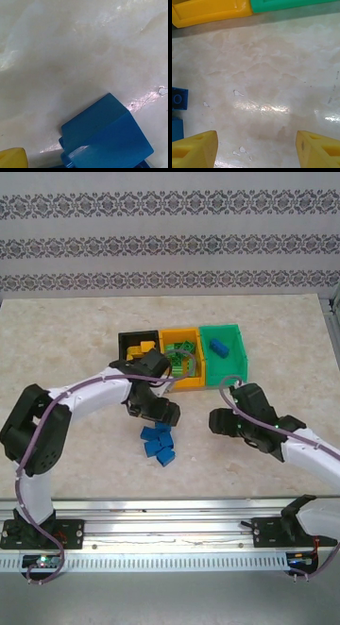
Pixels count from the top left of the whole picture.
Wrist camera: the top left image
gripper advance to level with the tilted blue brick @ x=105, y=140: 0.8 centimeters.
